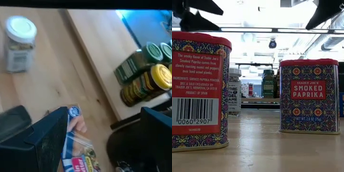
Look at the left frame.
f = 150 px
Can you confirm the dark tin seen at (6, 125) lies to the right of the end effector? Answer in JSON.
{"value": false}
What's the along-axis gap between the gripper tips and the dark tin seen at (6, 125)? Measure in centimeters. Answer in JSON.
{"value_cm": 6.8}
